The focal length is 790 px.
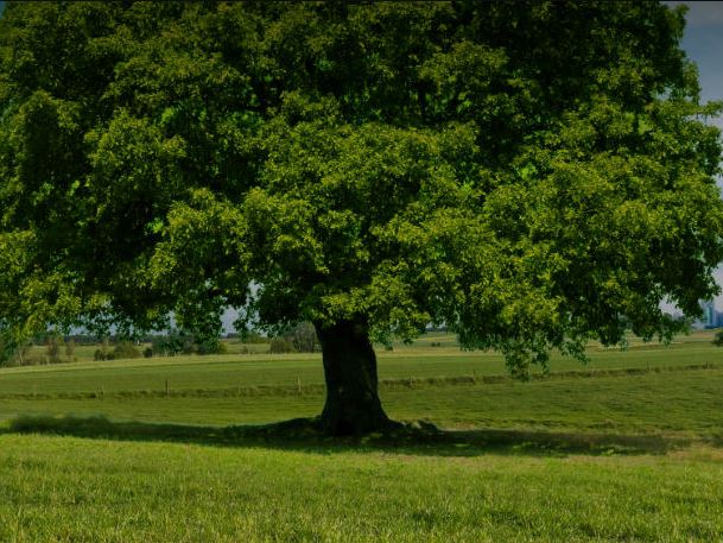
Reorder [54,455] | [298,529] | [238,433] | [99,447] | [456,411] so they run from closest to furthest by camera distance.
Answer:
1. [298,529]
2. [54,455]
3. [99,447]
4. [238,433]
5. [456,411]

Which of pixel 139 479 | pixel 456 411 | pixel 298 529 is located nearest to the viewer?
pixel 298 529

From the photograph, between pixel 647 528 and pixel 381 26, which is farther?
pixel 381 26

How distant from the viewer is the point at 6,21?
28.7 m

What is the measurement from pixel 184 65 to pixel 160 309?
827 cm

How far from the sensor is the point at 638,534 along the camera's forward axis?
8.98m

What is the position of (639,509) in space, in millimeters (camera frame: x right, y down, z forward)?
(3746, 3202, 10483)

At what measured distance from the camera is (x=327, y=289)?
2347cm

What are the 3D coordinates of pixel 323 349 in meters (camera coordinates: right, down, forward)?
(-1.48, 3.07, 30.96)

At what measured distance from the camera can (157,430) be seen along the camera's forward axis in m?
31.5

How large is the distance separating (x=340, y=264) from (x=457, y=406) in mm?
32043

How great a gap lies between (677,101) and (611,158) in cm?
505

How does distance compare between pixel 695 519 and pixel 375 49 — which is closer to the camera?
pixel 695 519

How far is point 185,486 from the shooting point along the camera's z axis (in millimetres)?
12385

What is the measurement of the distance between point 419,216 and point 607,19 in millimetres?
10833

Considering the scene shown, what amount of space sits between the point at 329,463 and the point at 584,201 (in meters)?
10.6

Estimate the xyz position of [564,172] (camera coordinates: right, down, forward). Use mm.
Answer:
(5839, -2833, 22440)

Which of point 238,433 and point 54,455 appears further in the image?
point 238,433

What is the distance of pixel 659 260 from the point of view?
24825mm

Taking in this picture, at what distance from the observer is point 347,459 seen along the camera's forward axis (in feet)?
63.9

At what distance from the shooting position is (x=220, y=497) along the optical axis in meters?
11.5

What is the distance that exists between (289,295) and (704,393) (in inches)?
1725

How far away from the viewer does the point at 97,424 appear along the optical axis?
109ft
